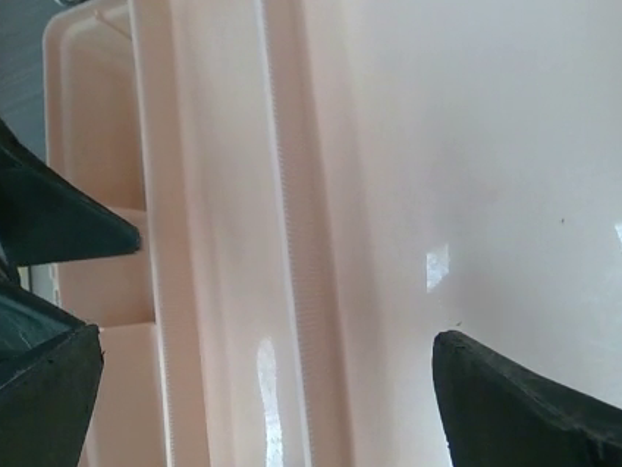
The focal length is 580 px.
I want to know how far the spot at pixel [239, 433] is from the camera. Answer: It's roughly 0.367 meters from the lens.
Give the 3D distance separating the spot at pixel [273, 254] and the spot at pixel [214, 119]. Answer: About 0.102 meters apart.
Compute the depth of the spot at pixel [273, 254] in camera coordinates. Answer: About 0.365 meters from the camera.
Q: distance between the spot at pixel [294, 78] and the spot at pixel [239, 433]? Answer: I'd say 0.224 meters.
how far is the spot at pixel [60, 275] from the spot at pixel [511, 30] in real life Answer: Best guess: 0.379 meters.
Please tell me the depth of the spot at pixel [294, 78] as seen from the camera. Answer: 0.290 meters or so.
